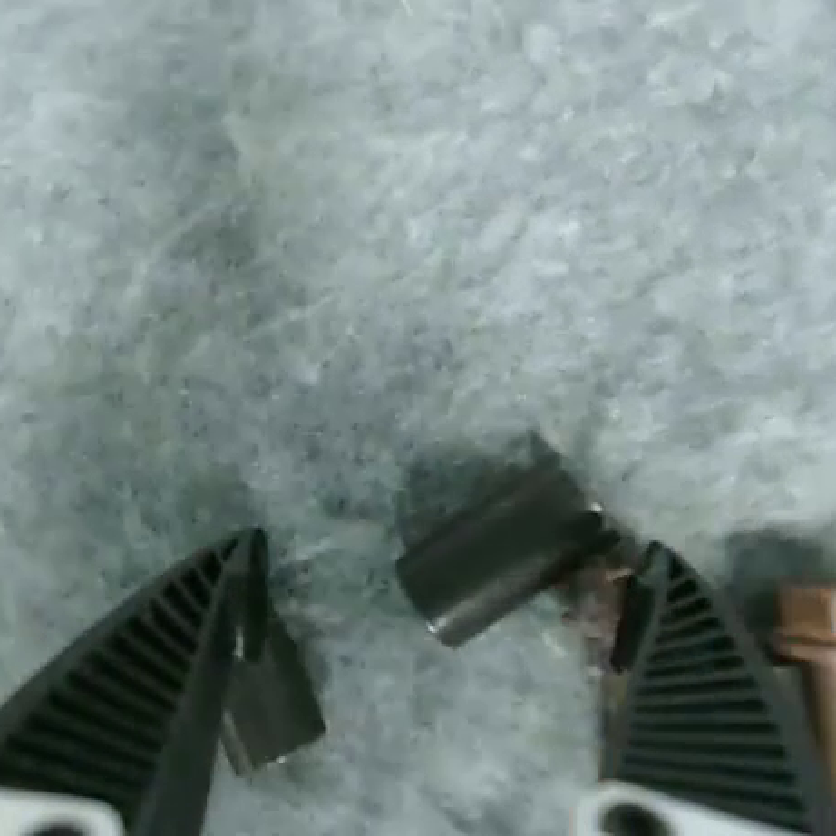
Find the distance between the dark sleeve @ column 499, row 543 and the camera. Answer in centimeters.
12.8 centimeters from the camera.

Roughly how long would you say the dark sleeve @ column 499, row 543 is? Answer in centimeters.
Roughly 3.2 centimeters.

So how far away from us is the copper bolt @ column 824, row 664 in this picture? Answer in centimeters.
I'd estimate 11.4 centimeters.

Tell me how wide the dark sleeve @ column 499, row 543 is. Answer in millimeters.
Looks like 17 millimeters.

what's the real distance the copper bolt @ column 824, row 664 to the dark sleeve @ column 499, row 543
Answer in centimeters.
~4.7 centimeters

